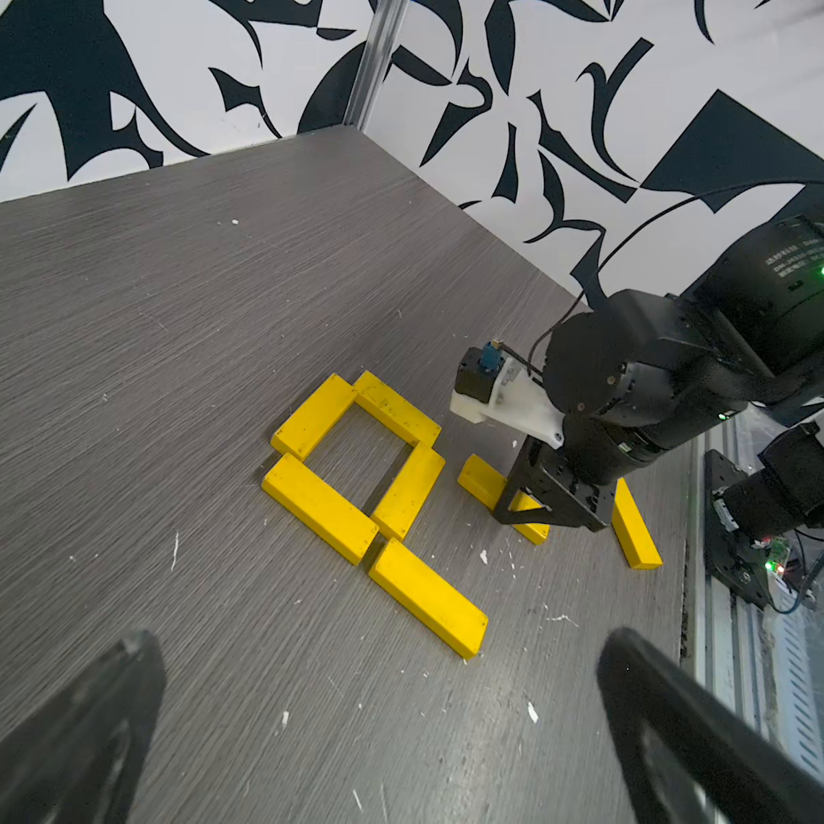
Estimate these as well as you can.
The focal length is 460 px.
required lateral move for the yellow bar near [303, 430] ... Left
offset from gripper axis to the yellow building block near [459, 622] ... Right: 0.063 m, down: 0.192 m
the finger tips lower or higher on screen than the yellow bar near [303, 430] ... Lower
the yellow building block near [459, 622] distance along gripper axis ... 0.162 m
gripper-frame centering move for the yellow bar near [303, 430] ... Left: 0.054 m, down: 0.102 m
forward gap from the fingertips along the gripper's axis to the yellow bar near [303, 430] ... 0.258 m
